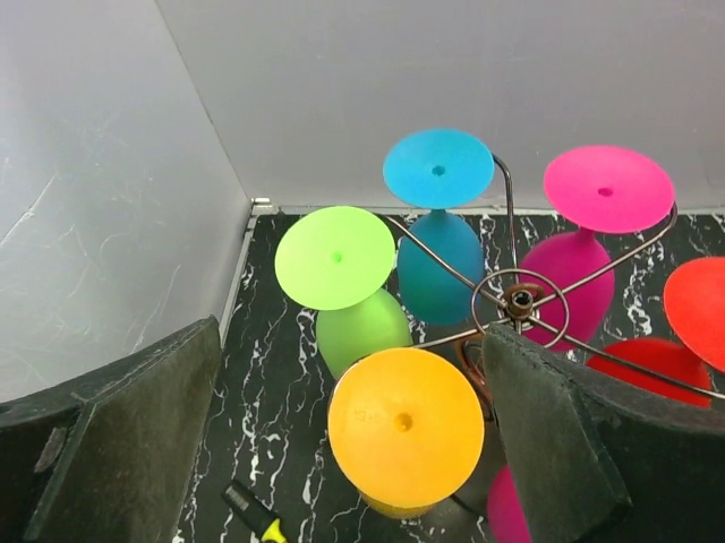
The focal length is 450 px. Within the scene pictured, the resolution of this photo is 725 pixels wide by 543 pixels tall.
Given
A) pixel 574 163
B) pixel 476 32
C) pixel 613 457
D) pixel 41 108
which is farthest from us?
pixel 476 32

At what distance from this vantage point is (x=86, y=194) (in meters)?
0.414

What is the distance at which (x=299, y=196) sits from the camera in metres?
0.763

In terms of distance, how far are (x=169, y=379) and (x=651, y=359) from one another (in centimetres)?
29.7

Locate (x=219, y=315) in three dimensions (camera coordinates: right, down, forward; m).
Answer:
(-0.200, 0.060, 0.658)

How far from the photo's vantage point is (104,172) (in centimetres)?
43.7

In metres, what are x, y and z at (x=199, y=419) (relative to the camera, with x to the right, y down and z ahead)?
(-0.046, 0.043, 0.131)

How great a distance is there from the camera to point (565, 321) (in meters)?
0.252

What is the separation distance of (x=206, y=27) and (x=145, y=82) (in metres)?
0.106

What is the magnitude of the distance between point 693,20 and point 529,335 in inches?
17.97

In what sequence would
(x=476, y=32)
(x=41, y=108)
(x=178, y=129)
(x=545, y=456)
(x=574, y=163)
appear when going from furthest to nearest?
(x=178, y=129), (x=476, y=32), (x=41, y=108), (x=574, y=163), (x=545, y=456)

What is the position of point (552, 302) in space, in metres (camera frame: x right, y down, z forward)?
(0.122, 0.017, 0.272)

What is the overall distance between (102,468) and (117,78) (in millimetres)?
478

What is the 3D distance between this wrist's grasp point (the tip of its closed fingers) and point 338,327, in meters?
0.184

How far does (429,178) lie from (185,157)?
39.9 cm

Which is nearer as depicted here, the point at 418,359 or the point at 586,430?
the point at 586,430

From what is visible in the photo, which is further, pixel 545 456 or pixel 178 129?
pixel 178 129

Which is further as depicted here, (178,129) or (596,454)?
(178,129)

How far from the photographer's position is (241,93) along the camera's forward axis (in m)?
0.606

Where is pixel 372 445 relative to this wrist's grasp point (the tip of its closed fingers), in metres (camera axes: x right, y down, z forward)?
(0.010, 0.063, 0.063)

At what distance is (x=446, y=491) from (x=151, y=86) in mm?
517

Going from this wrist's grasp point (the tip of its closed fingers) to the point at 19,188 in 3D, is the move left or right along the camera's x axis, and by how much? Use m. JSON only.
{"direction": "left", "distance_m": 0.262}

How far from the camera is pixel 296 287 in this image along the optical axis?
26.7cm

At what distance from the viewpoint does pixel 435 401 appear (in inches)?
8.70

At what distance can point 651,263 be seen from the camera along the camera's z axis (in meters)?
0.622

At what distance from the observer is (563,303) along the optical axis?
259 millimetres

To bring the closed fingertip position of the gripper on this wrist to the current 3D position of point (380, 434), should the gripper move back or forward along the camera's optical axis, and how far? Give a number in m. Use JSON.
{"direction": "forward", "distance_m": 0.066}
